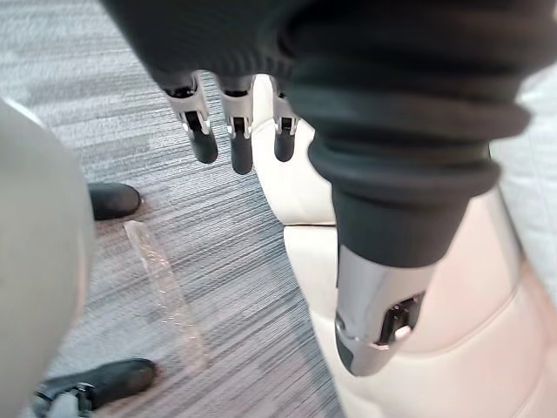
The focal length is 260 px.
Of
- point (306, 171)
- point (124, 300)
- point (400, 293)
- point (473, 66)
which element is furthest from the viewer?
point (124, 300)

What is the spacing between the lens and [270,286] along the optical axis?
667 millimetres

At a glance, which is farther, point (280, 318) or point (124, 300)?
point (280, 318)

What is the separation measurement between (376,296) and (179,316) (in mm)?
581

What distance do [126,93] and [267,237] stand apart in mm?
429

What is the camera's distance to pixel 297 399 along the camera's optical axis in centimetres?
67.2

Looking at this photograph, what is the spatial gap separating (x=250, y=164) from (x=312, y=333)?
642 millimetres

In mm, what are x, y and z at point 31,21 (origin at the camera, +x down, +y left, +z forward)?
(-348, 456, 465)

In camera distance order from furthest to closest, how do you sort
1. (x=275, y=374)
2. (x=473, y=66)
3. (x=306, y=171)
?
(x=275, y=374) → (x=306, y=171) → (x=473, y=66)

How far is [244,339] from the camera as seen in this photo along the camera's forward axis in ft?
2.055

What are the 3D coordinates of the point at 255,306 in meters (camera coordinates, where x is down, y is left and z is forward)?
(0.222, 0.073, 0.644)

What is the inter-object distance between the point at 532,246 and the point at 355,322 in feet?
1.566

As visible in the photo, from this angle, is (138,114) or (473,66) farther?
(138,114)

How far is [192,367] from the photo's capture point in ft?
1.849

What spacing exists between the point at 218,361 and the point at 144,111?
56.1 centimetres

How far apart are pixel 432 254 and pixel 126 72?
0.658 m

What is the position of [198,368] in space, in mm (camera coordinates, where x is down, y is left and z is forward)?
(331, 186, 569)

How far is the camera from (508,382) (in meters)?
0.387

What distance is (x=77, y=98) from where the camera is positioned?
1.628ft

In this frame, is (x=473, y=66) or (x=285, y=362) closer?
(x=473, y=66)

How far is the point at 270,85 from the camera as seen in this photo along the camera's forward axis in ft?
1.369

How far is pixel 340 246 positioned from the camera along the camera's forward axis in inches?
3.03

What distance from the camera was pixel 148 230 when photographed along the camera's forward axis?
544 mm
